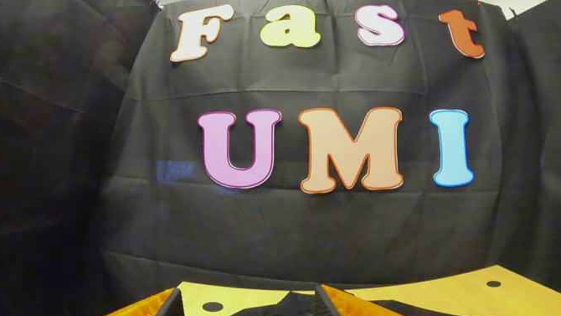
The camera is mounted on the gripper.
Query: Is it more than 200cm from the camera to pixel (198, 189)?
Result: No.
Query: Who's closer to the camera, pixel (72, 14) or pixel (90, 281)?
Result: Pixel (72, 14).
Query: What's the range from the camera to pixel (311, 12)? (Unit: cm)
Result: 89.6cm.
Query: What distance is pixel (426, 308) from the camera at? (Unit: cm)
Result: 49.1cm.
Query: Tell me the distance between pixel (90, 281) and pixel (426, 308). (Unit: cm)
Result: 106.2cm.
